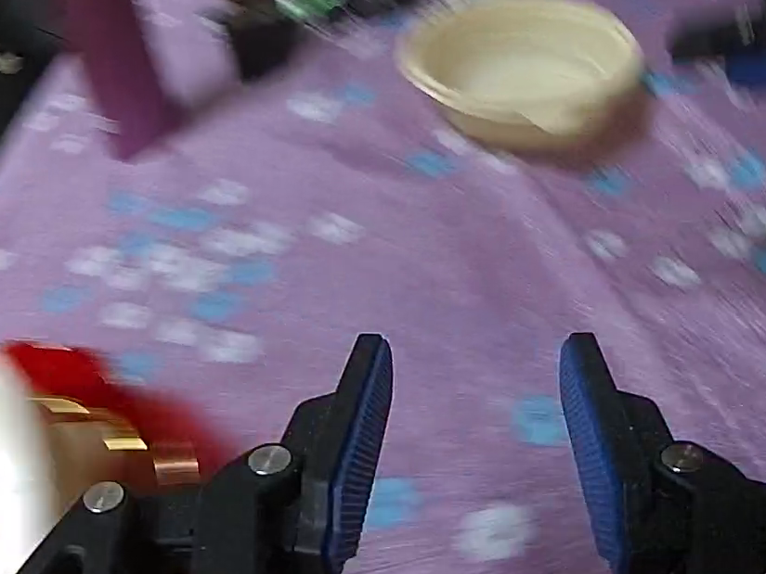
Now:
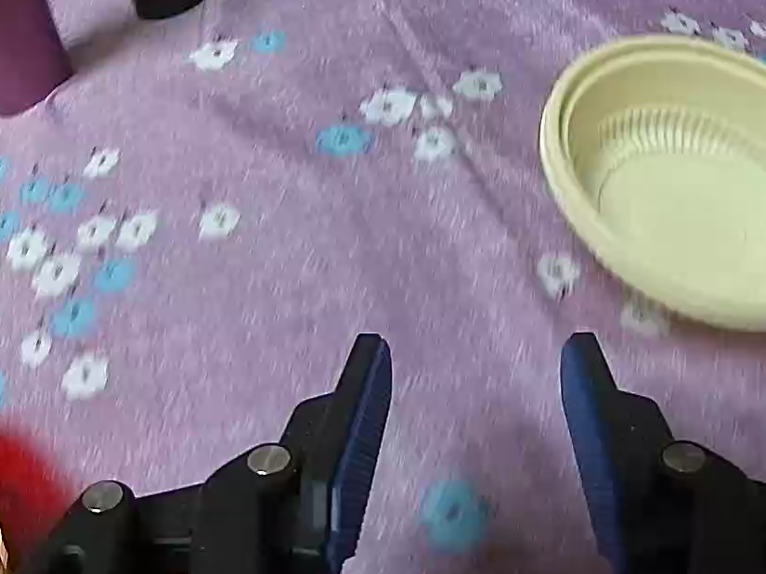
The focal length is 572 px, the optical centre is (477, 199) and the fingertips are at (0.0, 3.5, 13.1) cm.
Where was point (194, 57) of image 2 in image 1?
[291, 107]
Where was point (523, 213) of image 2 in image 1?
[582, 209]
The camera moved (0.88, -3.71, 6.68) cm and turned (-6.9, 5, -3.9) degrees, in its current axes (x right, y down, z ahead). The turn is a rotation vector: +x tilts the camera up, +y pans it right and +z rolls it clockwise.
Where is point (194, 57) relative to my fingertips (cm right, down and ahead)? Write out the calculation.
In image 1: (291, 107)
Lens distortion: too large to triangulate
Estimated depth ≈ 29.7 cm
Right of the camera ≈ -16.5 cm
Down from the camera ≈ -8.3 cm
Offset = (right, down, depth) − fingertips = (-16.5, -8.3, 29.7) − (0.0, 3.5, 13.1) = (-16.5, -11.8, 16.6) cm
If I closed now, would that point be between the fingertips? no
